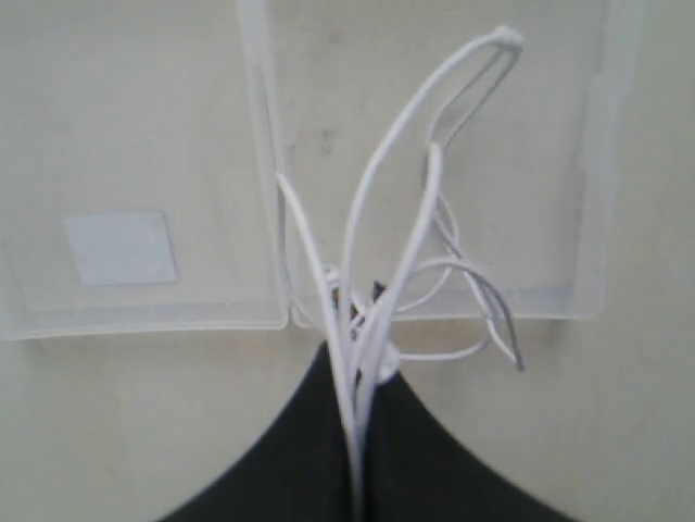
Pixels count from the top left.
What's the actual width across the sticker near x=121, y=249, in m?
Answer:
0.031 metres
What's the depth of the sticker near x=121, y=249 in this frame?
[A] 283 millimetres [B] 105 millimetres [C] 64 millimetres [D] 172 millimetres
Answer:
D
